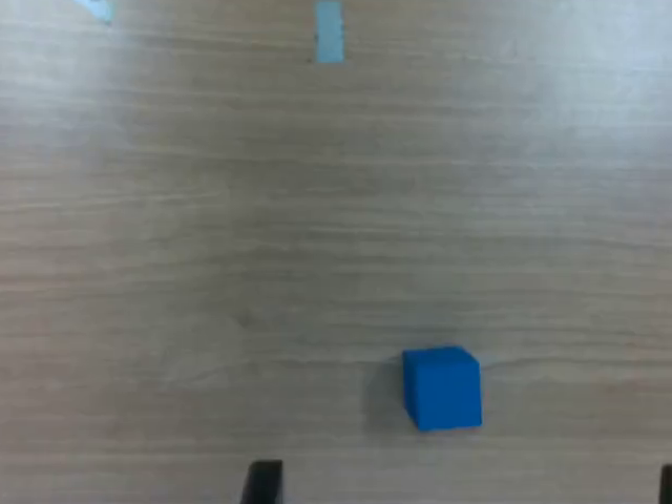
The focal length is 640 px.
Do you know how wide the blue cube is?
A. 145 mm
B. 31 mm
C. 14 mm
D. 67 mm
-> B. 31 mm
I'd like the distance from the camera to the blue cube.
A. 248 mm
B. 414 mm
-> A. 248 mm
